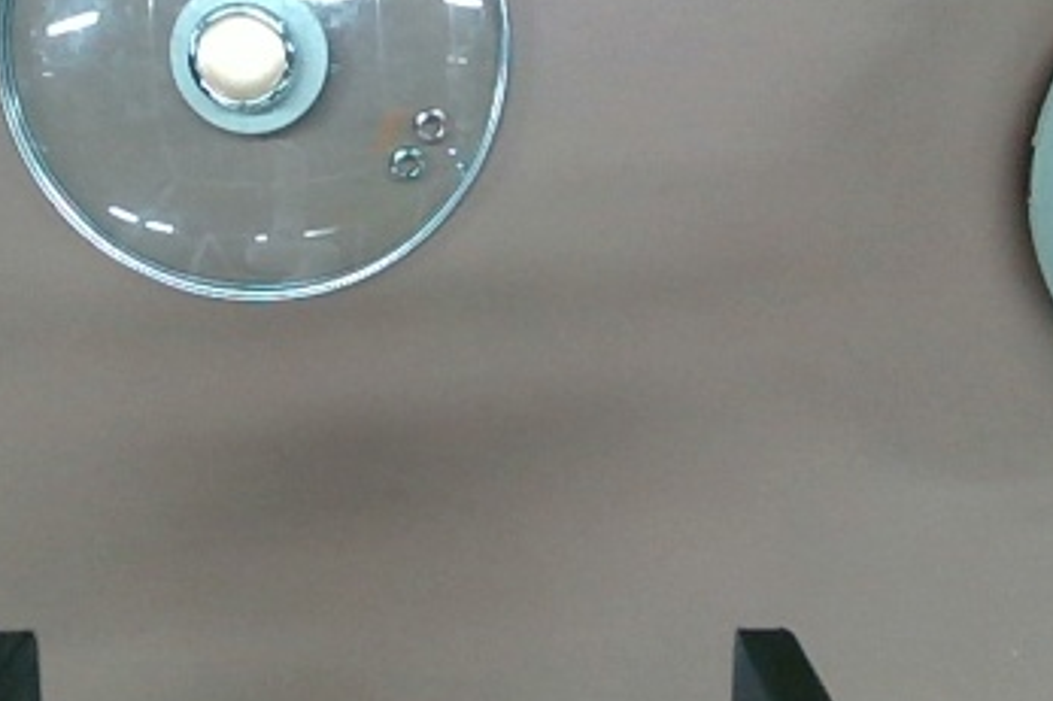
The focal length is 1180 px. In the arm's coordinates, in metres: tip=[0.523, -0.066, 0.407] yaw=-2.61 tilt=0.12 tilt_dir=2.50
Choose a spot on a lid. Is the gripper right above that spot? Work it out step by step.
Lid: at (250, 50)
Where the gripper would land: (403, 175)
Gap right in the image ~ -0.063 m
Gap up in the image ~ 0.064 m
Image right, in the arm's axes = (cos(yaw), sin(yaw)) = (cos(-2.61), sin(-2.61)) = (-0.862, -0.507)
Image up, in the arm's axes = (-sin(yaw), cos(yaw)) = (0.507, -0.862)
Move = gap right * image right + gap up * image up = -0.063 * (-0.862, -0.507) + 0.064 * (0.507, -0.862) = (0.087, -0.023) m
Target = tip + move = (0.523, -0.066) + (0.087, -0.023) = (0.610, -0.089) m
Length of the move = sqrt(0.087**2 + (-0.023)**2) = 0.090 m
Lined up (within 0.02 m)? 0.090 >= 0.02, so no
